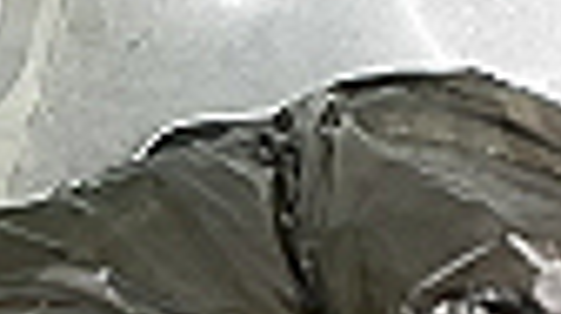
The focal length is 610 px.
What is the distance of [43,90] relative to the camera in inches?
29.12

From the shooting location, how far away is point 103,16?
76.2 centimetres

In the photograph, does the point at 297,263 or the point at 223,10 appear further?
the point at 223,10

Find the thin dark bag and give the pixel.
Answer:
(544,263)

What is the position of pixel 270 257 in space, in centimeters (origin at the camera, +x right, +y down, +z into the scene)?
(-0.2, 2.2, 13.6)

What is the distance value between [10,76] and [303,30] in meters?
0.349

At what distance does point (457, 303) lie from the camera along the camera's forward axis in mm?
113

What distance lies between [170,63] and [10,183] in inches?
8.86

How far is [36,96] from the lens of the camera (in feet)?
2.420

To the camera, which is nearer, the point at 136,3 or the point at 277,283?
the point at 277,283

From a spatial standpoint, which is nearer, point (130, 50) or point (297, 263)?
point (297, 263)

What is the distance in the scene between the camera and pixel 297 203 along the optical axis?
5.57 inches

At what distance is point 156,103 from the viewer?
752 millimetres

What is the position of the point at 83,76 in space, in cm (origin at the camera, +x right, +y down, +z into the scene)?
(-22.8, -9.4, 74.7)

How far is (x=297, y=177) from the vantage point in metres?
0.147

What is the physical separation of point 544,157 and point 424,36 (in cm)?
70.6

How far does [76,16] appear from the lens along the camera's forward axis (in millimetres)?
758

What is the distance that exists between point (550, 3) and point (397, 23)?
237 mm
